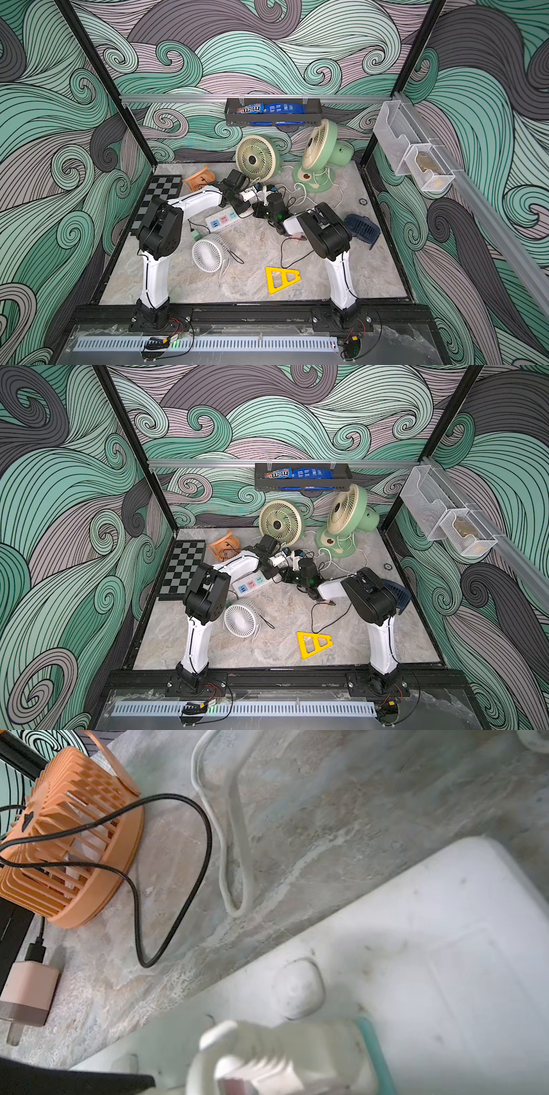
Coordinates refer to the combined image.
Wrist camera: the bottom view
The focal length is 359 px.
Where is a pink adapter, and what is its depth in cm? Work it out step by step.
Position in the image: (29, 992)
Opposite edges: (8, 975), (55, 992)
Size in the image = √((55 − 8)² + (992 − 975)²) = 50 px
Actual size ≈ 4.1 cm
Depth = focal length × actual size ÷ size in the image = 359 × 4.1 ÷ 50 = 29.4 cm
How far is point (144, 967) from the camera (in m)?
0.225
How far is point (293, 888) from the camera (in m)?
0.169
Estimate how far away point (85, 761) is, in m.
0.279
